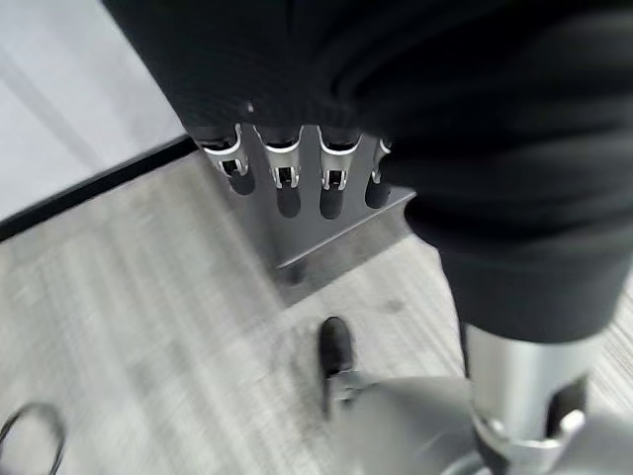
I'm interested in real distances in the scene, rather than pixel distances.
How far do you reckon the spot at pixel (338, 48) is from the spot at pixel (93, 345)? 69 cm or so.
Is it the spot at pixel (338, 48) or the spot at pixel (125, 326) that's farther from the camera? That would be the spot at pixel (125, 326).
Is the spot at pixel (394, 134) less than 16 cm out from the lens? Yep.
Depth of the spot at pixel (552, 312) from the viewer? Maybe 8 cm.
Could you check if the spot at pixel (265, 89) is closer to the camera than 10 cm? Yep.
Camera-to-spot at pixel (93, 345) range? Looks like 57 cm.
